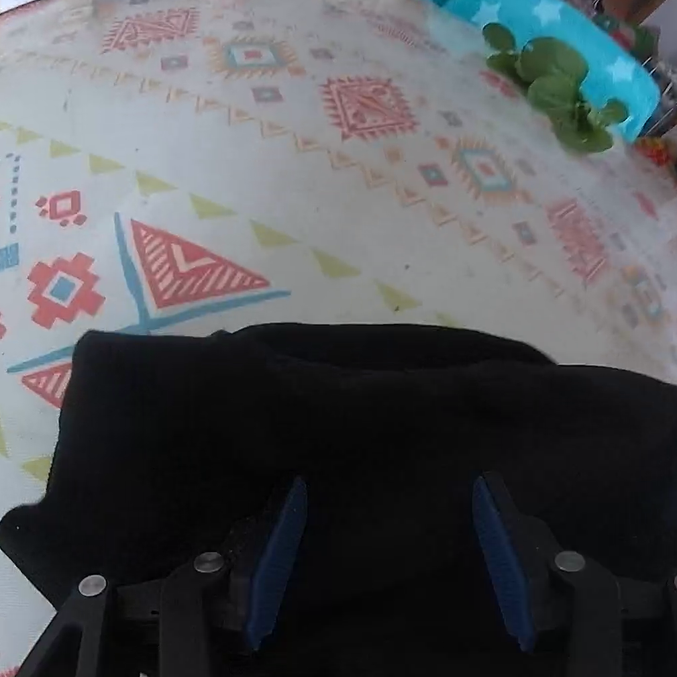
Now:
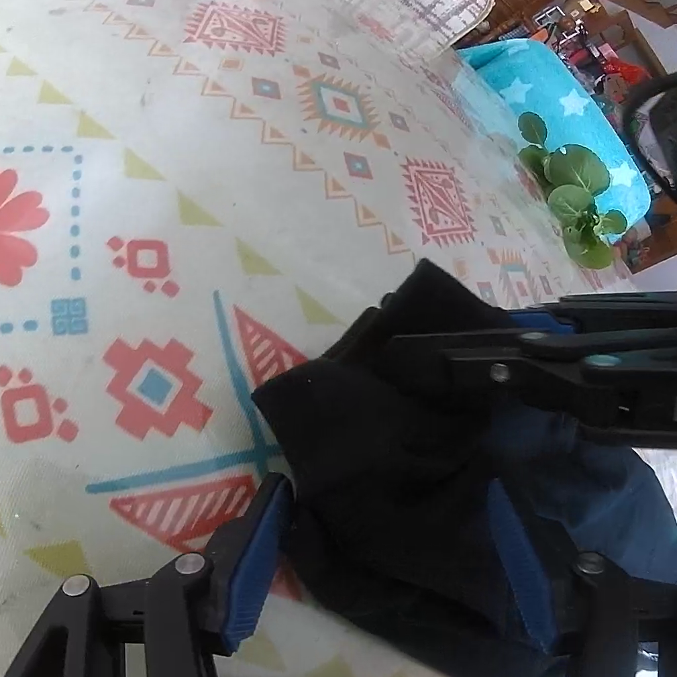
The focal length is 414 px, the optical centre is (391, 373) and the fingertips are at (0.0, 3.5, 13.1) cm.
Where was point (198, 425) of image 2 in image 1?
[93, 310]
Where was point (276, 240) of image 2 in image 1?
[173, 165]
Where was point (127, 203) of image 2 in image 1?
[51, 174]
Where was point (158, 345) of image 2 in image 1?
[67, 259]
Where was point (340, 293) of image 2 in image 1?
[235, 190]
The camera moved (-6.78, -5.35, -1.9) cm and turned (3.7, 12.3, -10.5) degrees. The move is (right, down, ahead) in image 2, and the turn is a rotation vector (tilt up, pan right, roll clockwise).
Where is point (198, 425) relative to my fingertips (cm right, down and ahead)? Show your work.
In image 1: (93, 310)
Lens distortion: too large to triangulate
Estimated depth: about 11.6 cm
Right of the camera: about -5.9 cm
Down from the camera: about 1.6 cm
From the fingertips = (right, down, depth) - fingertips = (-5.9, 1.6, 11.6) - (0.0, 3.5, 13.1) = (-5.9, -1.9, -1.5) cm
If I closed now, would that point be between the fingertips? no
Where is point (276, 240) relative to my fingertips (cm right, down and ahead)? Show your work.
In image 1: (173, 165)
Lens distortion: too large to triangulate
Estimated depth: about 15.9 cm
Right of the camera: about -4.7 cm
Down from the camera: about -5.5 cm
From the fingertips = (right, down, depth) - fingertips = (-4.7, -5.5, 15.9) - (0.0, 3.5, 13.1) = (-4.7, -9.0, 2.8) cm
If I closed now, would that point be between the fingertips? no
